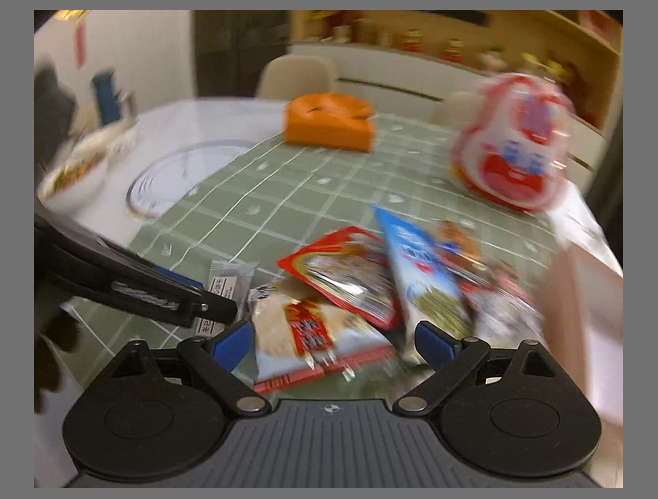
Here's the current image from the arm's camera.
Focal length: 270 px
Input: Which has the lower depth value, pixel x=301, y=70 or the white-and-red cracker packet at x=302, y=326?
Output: The white-and-red cracker packet at x=302, y=326.
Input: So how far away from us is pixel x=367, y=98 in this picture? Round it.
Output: 120 centimetres.
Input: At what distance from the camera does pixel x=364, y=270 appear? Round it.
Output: 22 centimetres.
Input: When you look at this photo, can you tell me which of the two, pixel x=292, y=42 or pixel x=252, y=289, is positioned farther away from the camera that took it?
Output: Pixel x=292, y=42.
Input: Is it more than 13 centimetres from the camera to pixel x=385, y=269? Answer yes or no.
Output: Yes.
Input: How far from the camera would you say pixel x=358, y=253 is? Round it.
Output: 24 centimetres.
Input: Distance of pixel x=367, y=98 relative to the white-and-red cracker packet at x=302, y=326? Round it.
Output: 134 centimetres.
